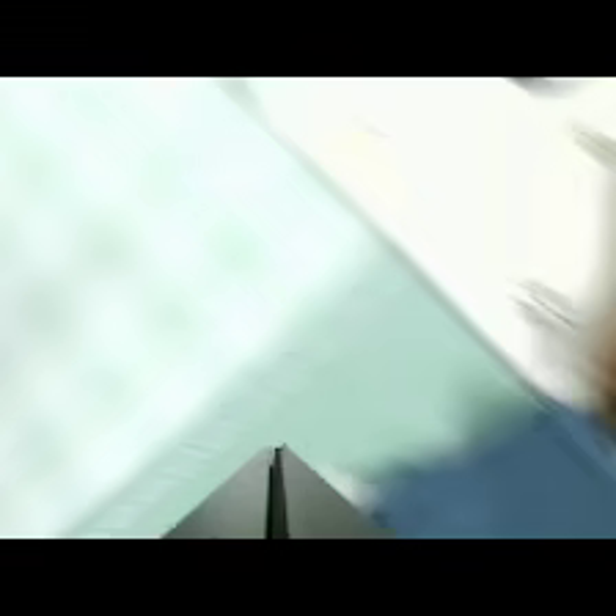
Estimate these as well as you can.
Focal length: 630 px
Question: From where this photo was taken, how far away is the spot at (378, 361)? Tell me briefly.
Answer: The scene depth at the spot at (378, 361) is 45.8 cm.

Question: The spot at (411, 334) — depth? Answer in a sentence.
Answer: From where the picture was taken, the spot at (411, 334) is about 45.5 cm away.

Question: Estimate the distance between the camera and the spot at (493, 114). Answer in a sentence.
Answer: Measured from the camera, the spot at (493, 114) is 46.3 cm away.

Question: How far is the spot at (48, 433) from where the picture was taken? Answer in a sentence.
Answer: In this image, the depth of the spot at (48, 433) is roughly 51.0 cm.

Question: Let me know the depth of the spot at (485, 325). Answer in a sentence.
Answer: The range from the camera to the spot at (485, 325) is 44.4 cm.

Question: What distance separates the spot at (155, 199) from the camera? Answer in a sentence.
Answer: From where the picture was taken, the spot at (155, 199) is about 50.9 cm away.

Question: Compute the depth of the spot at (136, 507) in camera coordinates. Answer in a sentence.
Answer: The picture puts the spot at (136, 507) at a depth of 48.9 cm.

